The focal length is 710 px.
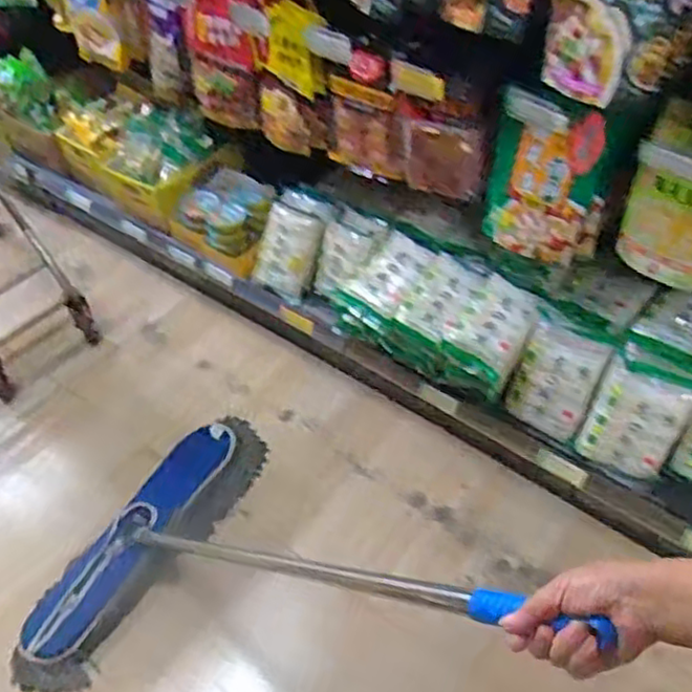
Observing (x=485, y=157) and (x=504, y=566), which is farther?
(x=504, y=566)

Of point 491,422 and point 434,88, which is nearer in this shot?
point 434,88

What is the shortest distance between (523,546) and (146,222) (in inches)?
57.30

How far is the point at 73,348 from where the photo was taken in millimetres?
2112

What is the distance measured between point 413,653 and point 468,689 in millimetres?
128

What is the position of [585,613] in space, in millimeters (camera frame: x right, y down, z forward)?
(174, 194, 483)

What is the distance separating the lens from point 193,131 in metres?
2.301

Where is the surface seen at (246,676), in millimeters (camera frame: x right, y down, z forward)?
(-193, 662, 1408)

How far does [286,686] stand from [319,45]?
1.256 metres

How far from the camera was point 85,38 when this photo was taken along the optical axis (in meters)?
2.113

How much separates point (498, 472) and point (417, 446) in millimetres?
208

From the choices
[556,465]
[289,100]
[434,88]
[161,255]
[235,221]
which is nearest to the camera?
[434,88]

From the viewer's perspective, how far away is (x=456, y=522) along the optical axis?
156.6 centimetres

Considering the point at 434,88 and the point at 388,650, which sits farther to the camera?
the point at 388,650

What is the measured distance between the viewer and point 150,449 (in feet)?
6.049

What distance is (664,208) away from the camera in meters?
1.203

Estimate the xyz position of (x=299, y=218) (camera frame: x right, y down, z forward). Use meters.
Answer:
(-0.108, -0.318, 1.851)

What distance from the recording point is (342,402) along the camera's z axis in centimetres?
182.3

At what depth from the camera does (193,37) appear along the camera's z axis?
177.9 centimetres

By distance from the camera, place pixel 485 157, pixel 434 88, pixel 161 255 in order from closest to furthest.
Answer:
pixel 434 88
pixel 485 157
pixel 161 255

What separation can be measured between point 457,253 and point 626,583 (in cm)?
125.2

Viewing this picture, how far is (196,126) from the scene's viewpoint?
7.455 ft

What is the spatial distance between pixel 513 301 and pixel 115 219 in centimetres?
139.1
